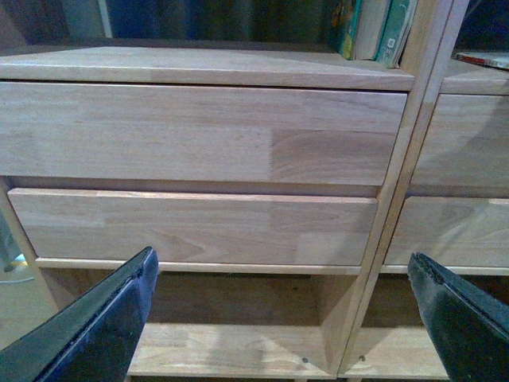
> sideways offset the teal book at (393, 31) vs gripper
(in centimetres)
17.2 centimetres right
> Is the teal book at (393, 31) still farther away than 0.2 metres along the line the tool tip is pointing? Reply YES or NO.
YES
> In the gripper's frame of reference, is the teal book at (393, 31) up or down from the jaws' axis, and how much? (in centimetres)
5.0 centimetres up
